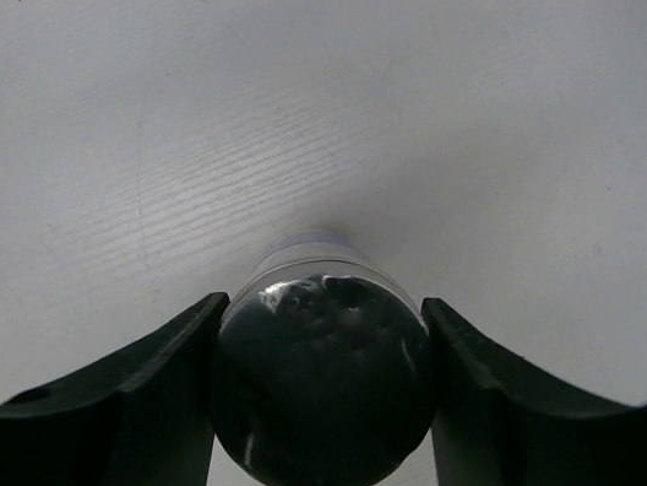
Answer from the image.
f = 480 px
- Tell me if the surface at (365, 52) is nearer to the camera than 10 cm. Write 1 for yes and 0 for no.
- 0
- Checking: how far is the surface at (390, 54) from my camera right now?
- Looks like 25.2 cm.
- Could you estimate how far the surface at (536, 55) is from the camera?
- Estimated at 25.7 cm.
